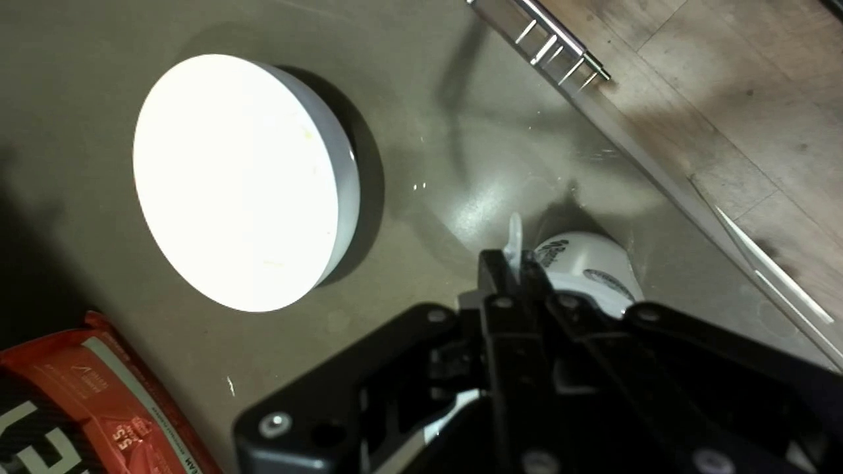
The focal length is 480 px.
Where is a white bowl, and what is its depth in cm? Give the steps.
Pixel: (247, 180)
Endpoints: (160, 78), (325, 277)
Size in pixels = √((325 − 160)² + (277 − 78)²) = 259 px
Physical size ≈ 16.4 cm
Depth = focal length × physical size ÷ size in pixels = 480 × 16.4 ÷ 259 = 30.4 cm
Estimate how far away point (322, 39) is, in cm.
33.1
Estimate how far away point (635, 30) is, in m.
1.05
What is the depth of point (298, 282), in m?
0.31
